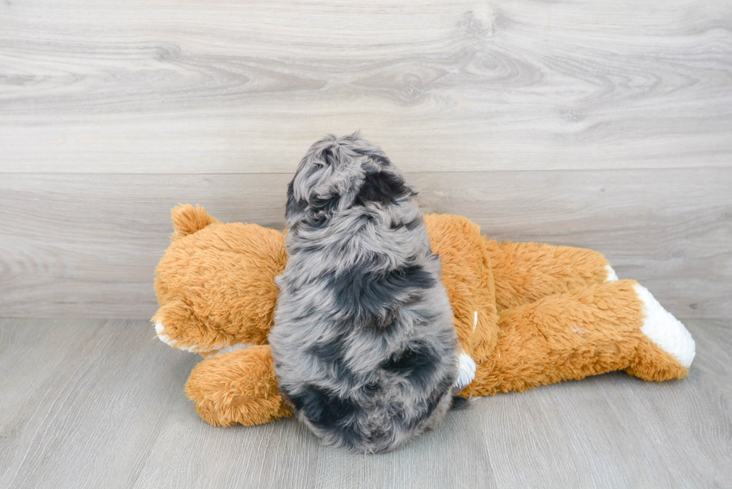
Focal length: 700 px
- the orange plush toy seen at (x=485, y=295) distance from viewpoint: 796 mm
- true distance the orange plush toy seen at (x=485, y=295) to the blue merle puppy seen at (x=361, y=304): 209 mm
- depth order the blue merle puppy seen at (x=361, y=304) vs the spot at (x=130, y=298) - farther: the spot at (x=130, y=298)
